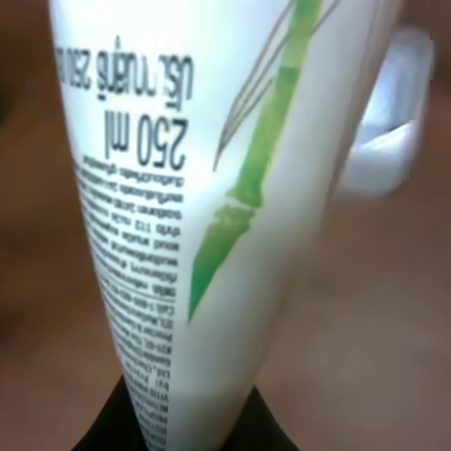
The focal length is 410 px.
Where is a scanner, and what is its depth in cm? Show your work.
Location: (393, 125)
Endpoints: (368, 194), (425, 33)
Apparent size = √((425 - 368)² + (194 - 33)²) = 171 px
True size ≈ 14.7 cm
Depth = focal length × true size / apparent size = 410 × 14.7 / 171 = 35.2 cm
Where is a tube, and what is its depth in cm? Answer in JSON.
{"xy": [163, 188], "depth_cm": 5.9}
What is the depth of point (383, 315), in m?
0.348
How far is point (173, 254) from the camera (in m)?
0.061
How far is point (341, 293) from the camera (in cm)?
36.3
